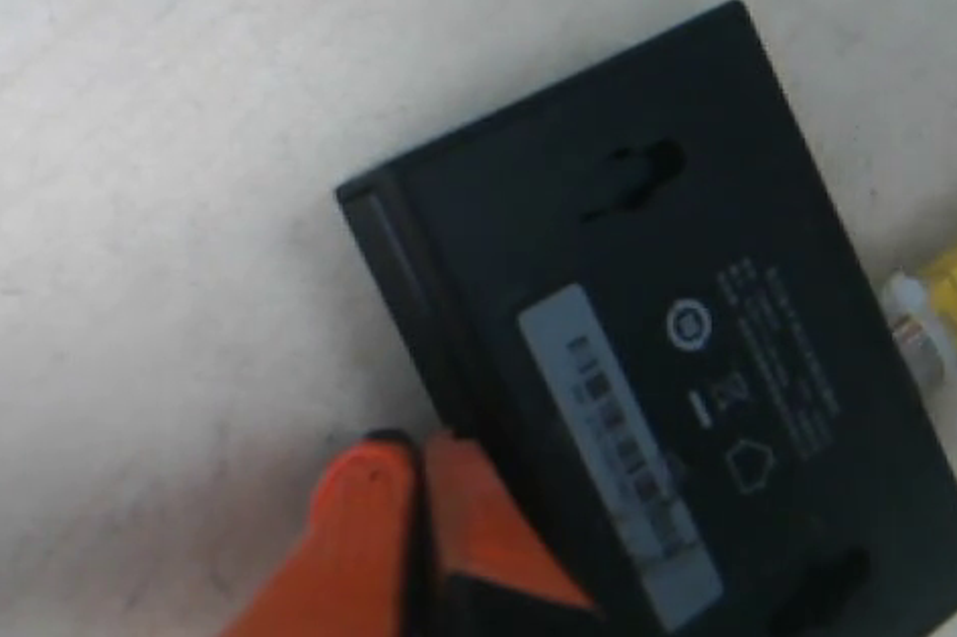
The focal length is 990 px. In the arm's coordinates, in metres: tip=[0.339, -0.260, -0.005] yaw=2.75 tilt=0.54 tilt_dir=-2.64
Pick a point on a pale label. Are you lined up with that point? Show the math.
Pale label: pixel (619, 435)
Where the gripper would land: (409, 495)
Offset right in the picture ≈ 0.015 m
Offset up in the picture ≈ 0.010 m
Picture right, in the arm's axes = (cos(yaw), sin(yaw)) = (cos(2.75), sin(2.75)) = (-0.924, 0.382)
Picture up, in the arm's axes = (-sin(yaw), cos(yaw)) = (-0.382, -0.924)
Move = offset right × picture right + offset up × picture up = 0.015 × (-0.924, 0.382) + 0.010 × (-0.382, -0.924) = (-0.018, -0.004) m
Target = tip + move = (0.339, -0.260) + (-0.018, -0.004) = (0.321, -0.264) m
Length of the move = √((-0.018)² + (-0.004)²) = 0.018 m
Lined up (within 0.02 m)? 0.018 < 0.02, so yes
